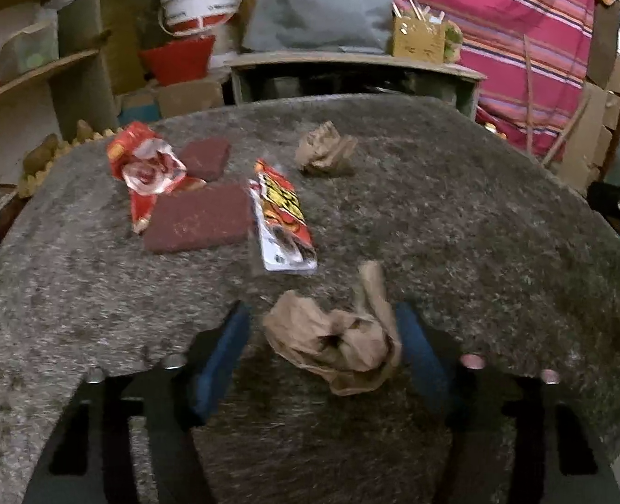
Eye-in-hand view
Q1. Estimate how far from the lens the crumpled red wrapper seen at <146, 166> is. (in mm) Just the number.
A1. 211

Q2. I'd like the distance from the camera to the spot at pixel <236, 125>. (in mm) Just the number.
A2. 353

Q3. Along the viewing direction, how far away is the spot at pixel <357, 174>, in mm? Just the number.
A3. 255

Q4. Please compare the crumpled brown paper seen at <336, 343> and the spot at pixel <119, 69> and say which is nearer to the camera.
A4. crumpled brown paper seen at <336, 343>

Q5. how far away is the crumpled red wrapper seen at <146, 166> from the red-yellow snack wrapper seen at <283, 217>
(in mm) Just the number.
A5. 139

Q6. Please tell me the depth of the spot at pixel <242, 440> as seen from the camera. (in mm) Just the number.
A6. 105

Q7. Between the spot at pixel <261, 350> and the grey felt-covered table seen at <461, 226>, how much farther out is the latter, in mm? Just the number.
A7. 59

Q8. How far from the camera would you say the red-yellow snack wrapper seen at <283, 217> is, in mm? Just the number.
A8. 177

